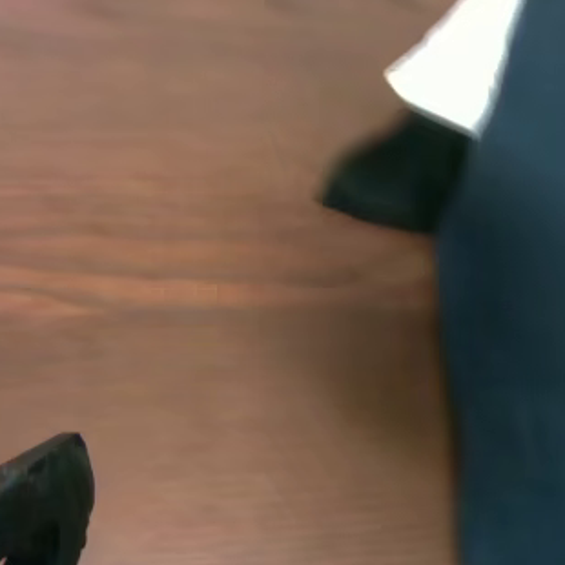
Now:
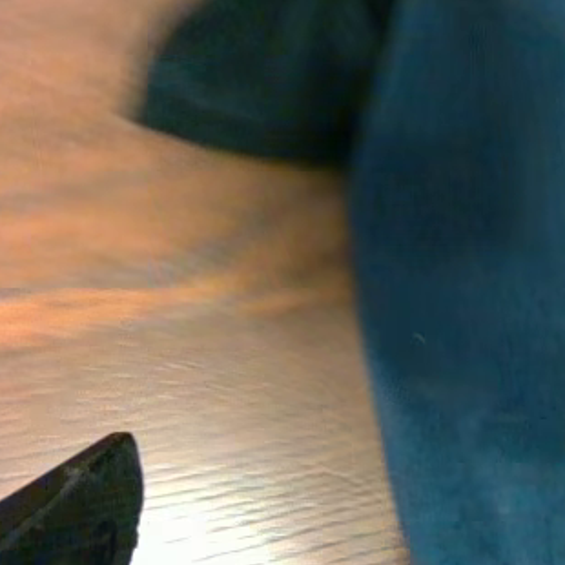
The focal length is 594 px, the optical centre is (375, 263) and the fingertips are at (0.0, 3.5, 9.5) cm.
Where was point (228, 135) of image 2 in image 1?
[368, 213]
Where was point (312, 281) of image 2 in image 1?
[410, 296]
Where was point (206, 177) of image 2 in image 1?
[353, 233]
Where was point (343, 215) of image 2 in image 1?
[431, 262]
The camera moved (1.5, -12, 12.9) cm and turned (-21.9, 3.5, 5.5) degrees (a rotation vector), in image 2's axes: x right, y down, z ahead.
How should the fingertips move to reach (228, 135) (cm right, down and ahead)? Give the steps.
In image 1: (368, 213)
Lens distortion: small
With the camera's turn undone = (368, 213) rotated by (21.9, -3.5, -5.5) degrees = (311, -33)
Parallax in y = -33 - 135 = -168 px
Pixels from centre = -33 - 263 = -296 px
Depth = (focal length × move down - pixels from centre × move ahead) / parallax = (594 × (-12) - (-296) × 12.9) / (-168) = (-7128 - (-3818.4)) / (-168) = -3309.6 / (-168) = 19.7 cm
Right of the camera = (x - centre x) × depth / focal length = (228 - 375) × 19.7 / 594 = -4.9 cm
Down from the camera = (y - centre y) × depth / focal length = (135 - 263) × 19.7 / 594 = -4.2 cm
Offset = (right, down, depth) - fingertips = (-4.9, -4.2, 19.7) - (0.0, 3.5, 9.5) = (-4.9, -7.7, 10.2) cm
Between the fingers? no
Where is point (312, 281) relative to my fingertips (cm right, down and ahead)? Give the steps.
In image 1: (410, 296)
Lens distortion: small
With the camera's turn undone = (410, 296) rotated by (21.9, -3.5, -5.5) degrees = (366, 60)
Parallax in y = 60 - 281 = -221 px
Pixels from centre = 60 - 263 = -203 px
Depth = (focal length × move down - pixels from centre × move ahead) / parallax = (594 × (-12) - (-203) × 12.9) / (-221) = (-7128 - (-2618.7)) / (-221) = -4509.3 / (-221) = 20.4 cm
Right of the camera = (x - centre x) × depth / focal length = (312 - 375) × 20.4 / 594 = -2.2 cm
Down from the camera = (y - centre y) × depth / focal length = (281 - 263) × 20.4 / 594 = 0.6 cm
Offset = (right, down, depth) - fingertips = (-2.2, 0.6, 20.4) - (0.0, 3.5, 9.5) = (-2.2, -2.9, 10.9) cm
Between the fingers? no
